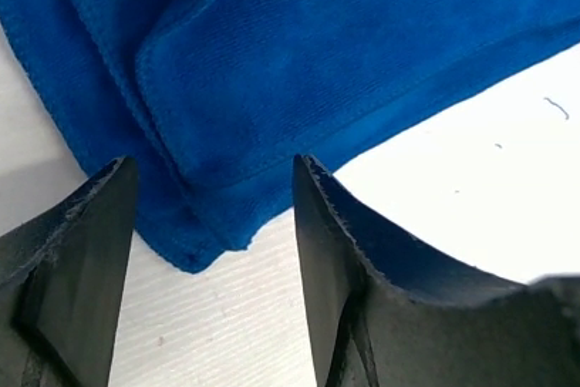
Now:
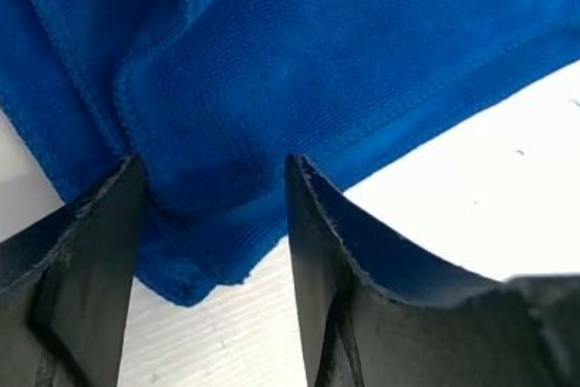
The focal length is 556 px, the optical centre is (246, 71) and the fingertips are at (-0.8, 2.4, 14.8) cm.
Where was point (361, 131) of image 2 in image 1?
[351, 116]
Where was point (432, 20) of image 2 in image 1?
[415, 18]
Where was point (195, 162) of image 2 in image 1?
[205, 137]
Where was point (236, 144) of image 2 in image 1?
[241, 123]
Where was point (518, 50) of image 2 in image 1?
[493, 47]
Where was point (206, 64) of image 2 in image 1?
[215, 51]
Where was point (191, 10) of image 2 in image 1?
out of view
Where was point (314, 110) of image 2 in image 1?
[310, 95]
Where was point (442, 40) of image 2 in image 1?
[424, 36]
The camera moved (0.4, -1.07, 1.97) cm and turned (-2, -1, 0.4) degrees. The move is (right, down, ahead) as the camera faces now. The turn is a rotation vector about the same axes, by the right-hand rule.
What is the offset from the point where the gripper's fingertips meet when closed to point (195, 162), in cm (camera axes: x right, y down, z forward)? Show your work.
Match in image 1: (205, 137)
Lens distortion: small
With the camera's turn undone = (205, 137) rotated by (2, 1, -0.4) degrees = (215, 118)
Shift in y = 118 - 162 = -44 px
Pixels from centre = 118 - 71 = 47 px
Depth = (focal length × move down - pixels from centre × move ahead) / shift = (556 × (-1.07) - 47 × 1.97) / (-44) = (-594.92 - 92.59) / (-44) = -687.51 / (-44) = 15.6 cm
Right of the camera = (x - centre x) × depth / focal length = (195 - 246) × 15.6 / 556 = -1.4 cm
Down from the camera = (y - centre y) × depth / focal length = (162 - 71) × 15.6 / 556 = 2.6 cm
Offset = (right, down, depth) - fingertips = (-1.4, 2.6, 15.6) - (-0.8, 2.4, 14.8) = (-0.6, 0.2, 0.8) cm
Would the fingertips close on that exact spot? yes
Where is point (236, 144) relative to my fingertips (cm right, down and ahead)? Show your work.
Match in image 1: (241, 123)
Lens distortion: small
With the camera's turn undone = (241, 123) rotated by (2, 1, -0.4) degrees = (251, 103)
Shift in y = 103 - 144 = -41 px
Pixels from centre = 103 - 71 = 32 px
Depth = (focal length × move down - pixels from centre × move ahead) / shift = (556 × (-1.07) - 32 × 1.97) / (-41) = (-594.92 - 63.04) / (-41) = -657.96 / (-41) = 16.0 cm
Right of the camera = (x - centre x) × depth / focal length = (236 - 246) × 16.0 / 556 = -0.3 cm
Down from the camera = (y - centre y) × depth / focal length = (144 - 71) × 16.0 / 556 = 2.1 cm
Offset = (right, down, depth) - fingertips = (-0.3, 2.1, 16.0) - (-0.8, 2.4, 14.8) = (0.5, -0.3, 1.2) cm
Would the fingertips close on that exact spot? maybe
